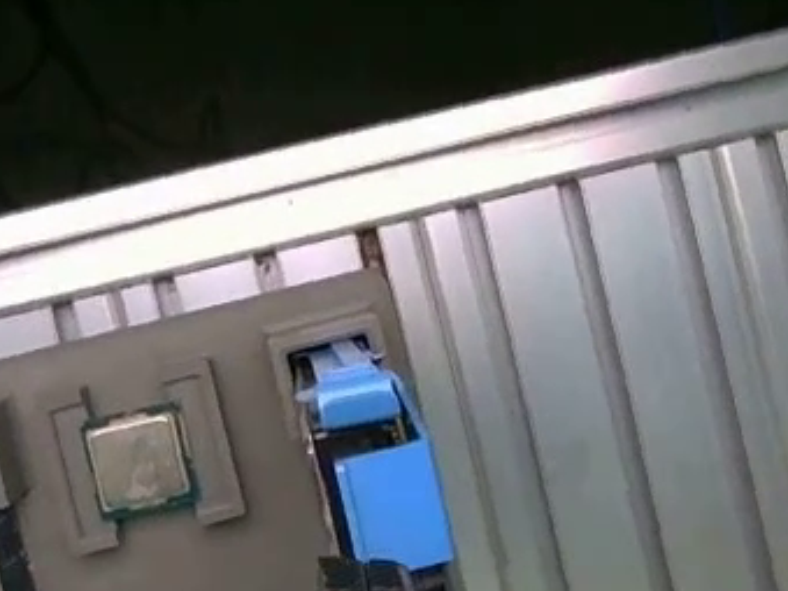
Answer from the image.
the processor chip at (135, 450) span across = 3.3 centimetres
